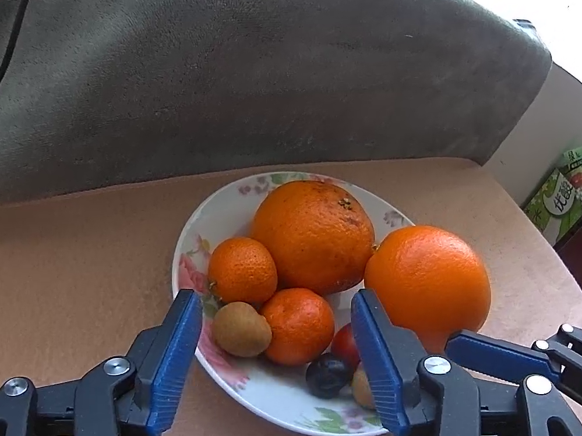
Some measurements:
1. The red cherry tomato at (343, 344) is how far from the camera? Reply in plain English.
171 mm, roughly.
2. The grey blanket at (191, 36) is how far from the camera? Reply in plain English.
161 mm, roughly.
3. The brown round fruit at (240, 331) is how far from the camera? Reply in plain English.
152 mm, roughly.
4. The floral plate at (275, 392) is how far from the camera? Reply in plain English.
153 mm, roughly.
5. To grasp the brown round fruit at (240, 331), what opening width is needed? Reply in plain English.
About 28 mm across.
